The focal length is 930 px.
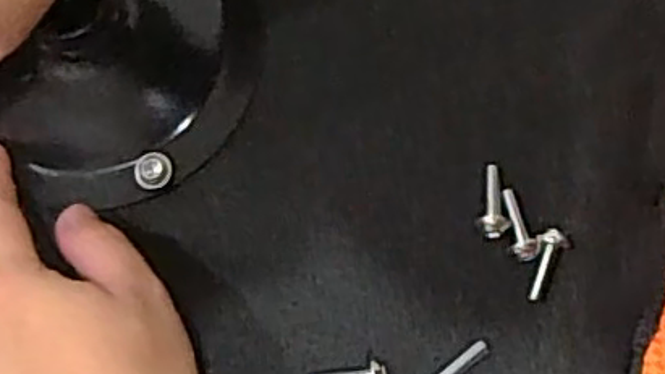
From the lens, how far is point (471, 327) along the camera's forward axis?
323mm

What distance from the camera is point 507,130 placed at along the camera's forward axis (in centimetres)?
33.7

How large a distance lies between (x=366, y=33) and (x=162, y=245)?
10.9 centimetres

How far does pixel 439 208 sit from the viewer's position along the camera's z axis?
1.088ft

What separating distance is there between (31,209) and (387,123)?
130 millimetres

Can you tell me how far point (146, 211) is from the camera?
32.7 centimetres

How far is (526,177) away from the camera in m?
0.332

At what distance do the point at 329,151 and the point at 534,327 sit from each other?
3.67 inches

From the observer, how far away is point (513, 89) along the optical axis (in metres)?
0.342

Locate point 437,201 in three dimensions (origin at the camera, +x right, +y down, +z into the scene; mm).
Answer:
(37, 5, 332)

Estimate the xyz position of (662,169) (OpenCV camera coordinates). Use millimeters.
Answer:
(115, -6, 335)

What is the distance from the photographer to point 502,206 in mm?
326

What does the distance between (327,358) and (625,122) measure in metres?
0.134

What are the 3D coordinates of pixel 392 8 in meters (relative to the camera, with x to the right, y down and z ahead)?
(0.022, -0.067, 0.352)

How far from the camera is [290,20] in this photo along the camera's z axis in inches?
13.69

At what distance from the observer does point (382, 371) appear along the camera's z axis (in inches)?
12.31

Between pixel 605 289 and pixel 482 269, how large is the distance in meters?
0.041

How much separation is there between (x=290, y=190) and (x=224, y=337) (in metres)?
0.057
